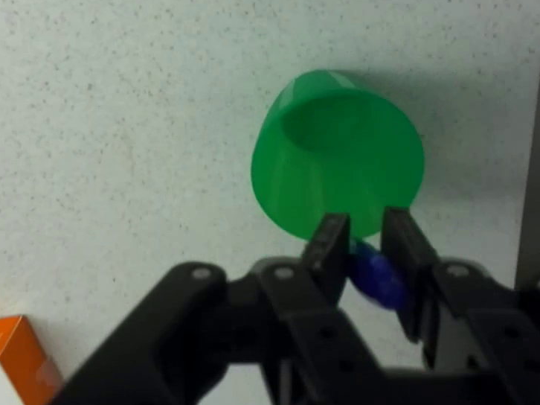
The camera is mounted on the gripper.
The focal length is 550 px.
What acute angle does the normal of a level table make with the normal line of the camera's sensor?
29 degrees
